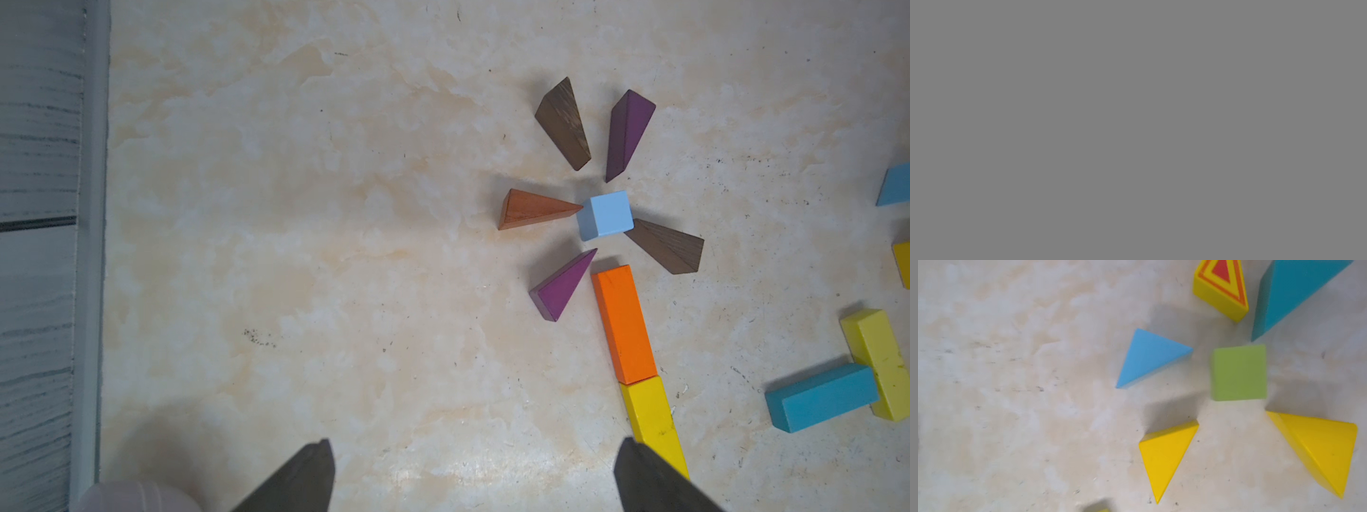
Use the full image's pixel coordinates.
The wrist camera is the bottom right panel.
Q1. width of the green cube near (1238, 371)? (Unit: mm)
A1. Roughly 31 mm.

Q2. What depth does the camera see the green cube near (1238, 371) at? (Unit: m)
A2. It's 0.146 m away.

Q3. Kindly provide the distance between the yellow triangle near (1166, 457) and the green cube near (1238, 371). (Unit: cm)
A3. It comes to 6.6 cm.

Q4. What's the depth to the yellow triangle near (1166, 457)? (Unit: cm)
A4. Around 16.1 cm.

